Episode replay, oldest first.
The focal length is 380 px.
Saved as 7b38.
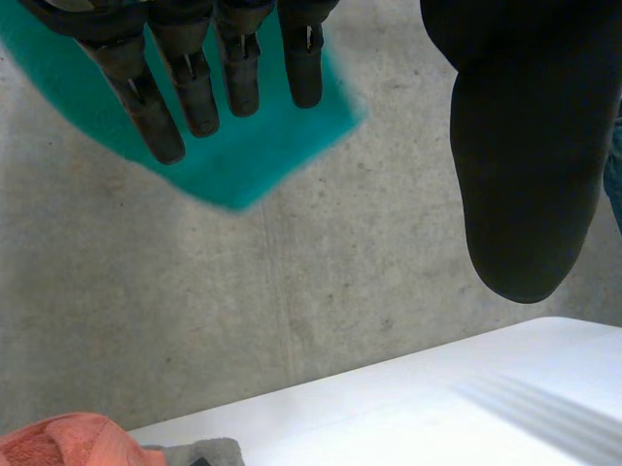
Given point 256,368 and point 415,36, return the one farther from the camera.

point 415,36

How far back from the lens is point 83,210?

62.1 cm

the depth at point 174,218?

66.5 cm

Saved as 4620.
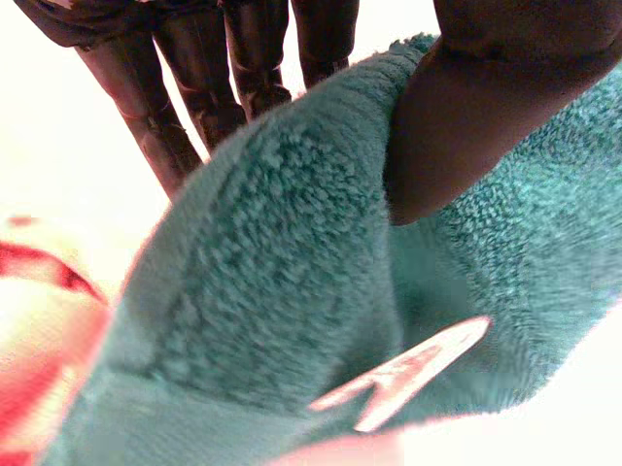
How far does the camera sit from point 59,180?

59.7 cm

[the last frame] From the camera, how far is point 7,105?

54.8 cm

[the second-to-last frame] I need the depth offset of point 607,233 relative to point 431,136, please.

16.8 cm

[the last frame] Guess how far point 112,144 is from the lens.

62.2 cm

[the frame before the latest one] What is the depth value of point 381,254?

78.8 cm

